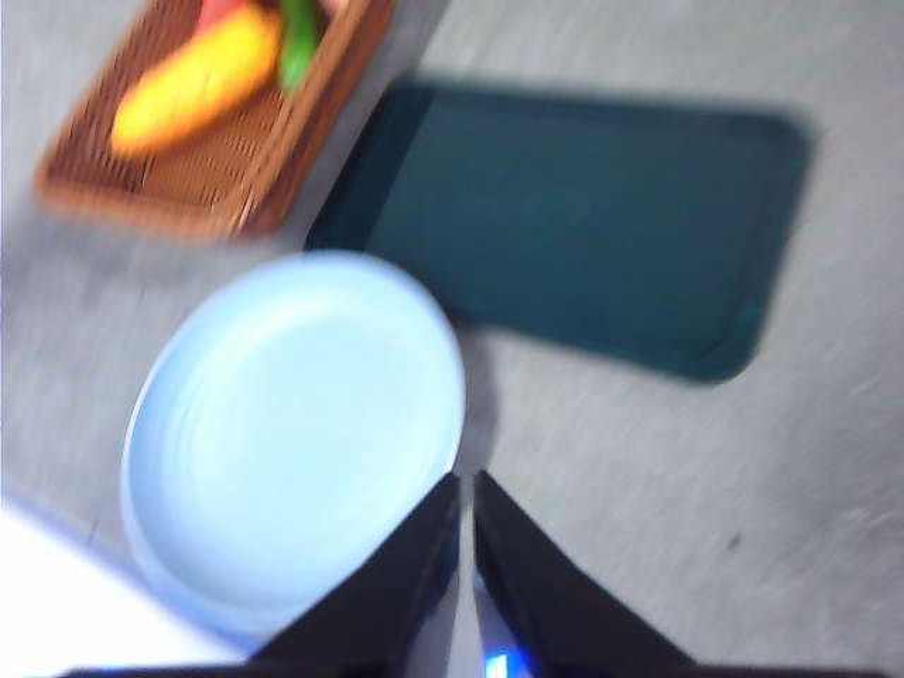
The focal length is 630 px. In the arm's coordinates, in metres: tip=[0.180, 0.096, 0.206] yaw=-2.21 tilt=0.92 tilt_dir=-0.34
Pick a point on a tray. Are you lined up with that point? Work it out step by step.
Tray: pixel (565, 228)
Where the gripper would land if lowered straight down: (612, 597)
Gap right in the image: about -0.004 m
Gap up in the image: about 0.189 m
Image right, in the arm's axes = (cos(yaw), sin(yaw)) = (cos(-2.21), sin(-2.21)) = (-0.597, -0.803)
Image up, in the arm's axes = (-sin(yaw), cos(yaw)) = (0.803, -0.597)
Move = gap right * image right + gap up * image up = -0.004 * (-0.597, -0.803) + 0.189 * (0.803, -0.597) = (0.154, -0.110) m
New position = tip + move = (0.180, 0.096) + (0.154, -0.110) = (0.334, -0.014) m
Distance to move = sqrt(0.154^2 + (-0.110)^2) = 0.189 m
Lined up (within 0.02 m)? 0.189 >= 0.02, so no
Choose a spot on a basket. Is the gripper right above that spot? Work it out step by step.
Basket: pixel (213, 119)
Where the gripper would land if lowered straight down: (612, 597)
Gap right in the image: about -0.258 m
Gap up in the image: about 0.338 m
Image right, in the arm's axes = (cos(yaw), sin(yaw)) = (cos(-2.21), sin(-2.21)) = (-0.597, -0.803)
Image up, in the arm's axes = (-sin(yaw), cos(yaw)) = (0.803, -0.597)
Move = gap right * image right + gap up * image up = -0.258 * (-0.597, -0.803) + 0.338 * (0.803, -0.597) = (0.425, 0.005) m
New position = tip + move = (0.180, 0.096) + (0.425, 0.005) = (0.605, 0.101) m
Distance to move = sqrt(0.425^2 + 0.005^2) = 0.425 m
Lined up (within 0.02 m)? 0.425 >= 0.02, so no
